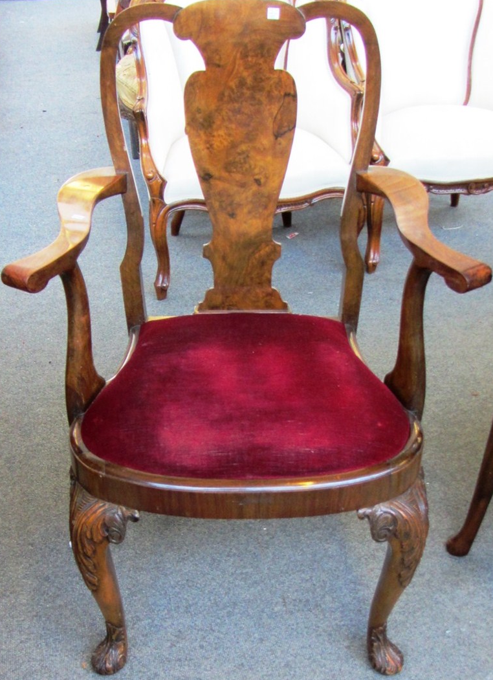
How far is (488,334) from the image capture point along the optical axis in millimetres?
2082

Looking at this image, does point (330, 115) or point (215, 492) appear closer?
point (215, 492)

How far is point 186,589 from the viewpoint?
1349 mm

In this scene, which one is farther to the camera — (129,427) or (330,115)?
(330,115)

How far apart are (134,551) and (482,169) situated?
1.63 meters

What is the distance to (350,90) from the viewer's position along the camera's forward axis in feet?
7.06

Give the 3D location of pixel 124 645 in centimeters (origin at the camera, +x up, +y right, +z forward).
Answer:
(-53, -21, 121)

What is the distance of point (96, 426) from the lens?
1062 mm

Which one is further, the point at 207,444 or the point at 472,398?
the point at 472,398

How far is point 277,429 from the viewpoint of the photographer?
101cm

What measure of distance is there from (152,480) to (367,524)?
26.0 inches

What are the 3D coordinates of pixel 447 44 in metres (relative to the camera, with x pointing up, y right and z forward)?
(1.08, 0.73, 2.56)

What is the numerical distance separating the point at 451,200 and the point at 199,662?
2.20 metres

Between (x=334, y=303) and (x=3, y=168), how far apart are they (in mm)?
1879

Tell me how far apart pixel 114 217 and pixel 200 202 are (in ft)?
2.81

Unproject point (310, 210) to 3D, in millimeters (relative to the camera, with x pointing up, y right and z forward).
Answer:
(531, 264, 2879)

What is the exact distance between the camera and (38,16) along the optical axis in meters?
6.22

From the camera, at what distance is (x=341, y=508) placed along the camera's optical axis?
1.00 metres

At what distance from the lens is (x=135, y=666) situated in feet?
3.98

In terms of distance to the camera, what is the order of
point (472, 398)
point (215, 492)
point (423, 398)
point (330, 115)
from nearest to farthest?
point (215, 492) < point (423, 398) < point (472, 398) < point (330, 115)

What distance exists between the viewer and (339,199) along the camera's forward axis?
2.87 metres

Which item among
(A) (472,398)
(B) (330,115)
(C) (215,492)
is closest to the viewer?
(C) (215,492)

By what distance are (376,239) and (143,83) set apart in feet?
2.99
